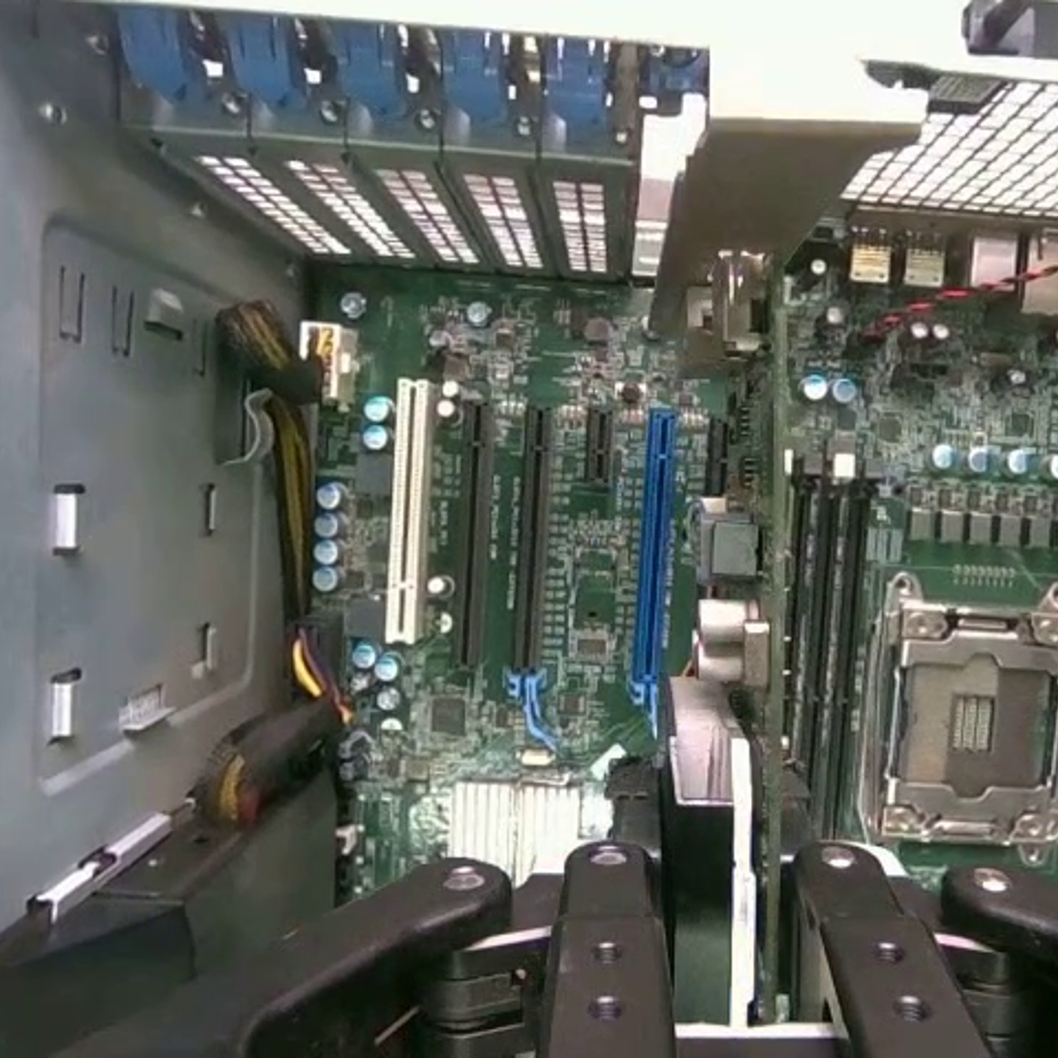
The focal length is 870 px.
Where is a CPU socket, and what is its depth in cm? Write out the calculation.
Position in the image: (975, 717)
Edges: (965, 841), (980, 608)
Span in pixels = sqrt((980 - 965)^2 + (841 - 608)^2) = 233 px
Real span: about 8.2 cm
Distance = focal length * real span / span in pixels = 870 * 8.2 / 233 = 30.6 cm
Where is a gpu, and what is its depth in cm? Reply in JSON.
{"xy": [708, 814], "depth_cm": 11.8}
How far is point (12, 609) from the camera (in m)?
0.158
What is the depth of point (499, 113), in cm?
17.7
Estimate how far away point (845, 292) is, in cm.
29.2
